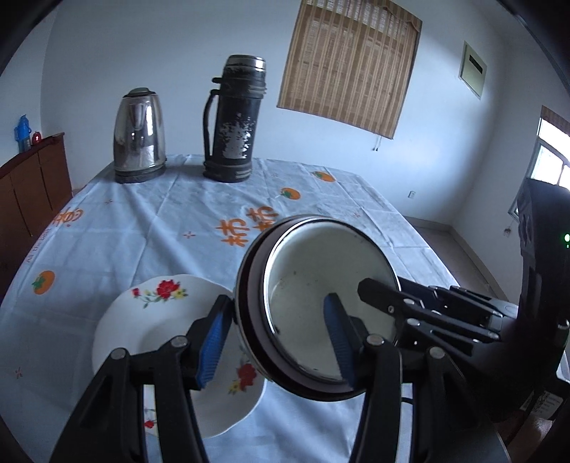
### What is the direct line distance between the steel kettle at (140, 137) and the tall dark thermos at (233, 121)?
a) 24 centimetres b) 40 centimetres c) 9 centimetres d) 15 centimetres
a

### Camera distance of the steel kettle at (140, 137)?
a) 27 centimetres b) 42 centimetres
b

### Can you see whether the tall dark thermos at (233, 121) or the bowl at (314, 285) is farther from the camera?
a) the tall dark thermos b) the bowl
a

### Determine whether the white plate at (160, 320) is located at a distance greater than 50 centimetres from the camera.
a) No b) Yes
a

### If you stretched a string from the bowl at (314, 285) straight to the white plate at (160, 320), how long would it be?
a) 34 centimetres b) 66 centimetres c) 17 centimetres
c

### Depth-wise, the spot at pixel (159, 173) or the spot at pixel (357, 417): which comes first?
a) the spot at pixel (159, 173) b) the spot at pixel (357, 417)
b

